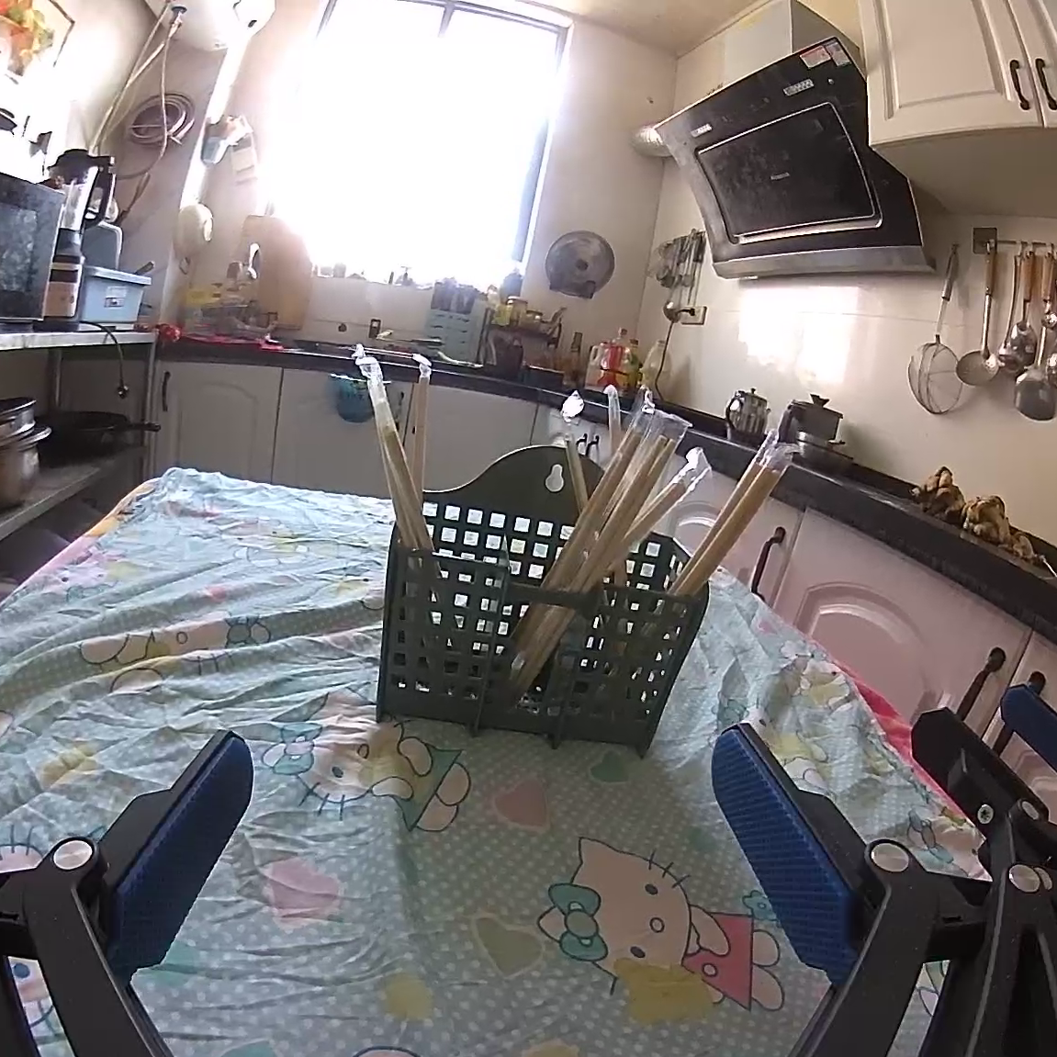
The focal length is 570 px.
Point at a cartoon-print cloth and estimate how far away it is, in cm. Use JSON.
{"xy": [518, 955], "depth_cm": 18.8}
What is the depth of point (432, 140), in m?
1.852
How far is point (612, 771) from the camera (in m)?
0.312
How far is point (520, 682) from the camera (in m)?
0.324
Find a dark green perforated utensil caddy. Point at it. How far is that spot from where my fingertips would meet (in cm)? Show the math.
Where the fingertips would meet: at (472, 733), depth ≈ 13.1 cm
Dark green perforated utensil caddy: at (456, 599), depth ≈ 30.2 cm
Ahead = object depth - fingertip depth = 30.2 - 13.1 = 17.1 cm
Right of the fingertips ≈ -0.9 cm
Down from the fingertips ≈ -2.8 cm
Total distance = sqrt(ahead^2 + right^2 + down^2) = sqrt(17.1^2 + (-0.9)^2 + (-2.8)^2) = 17.4 cm
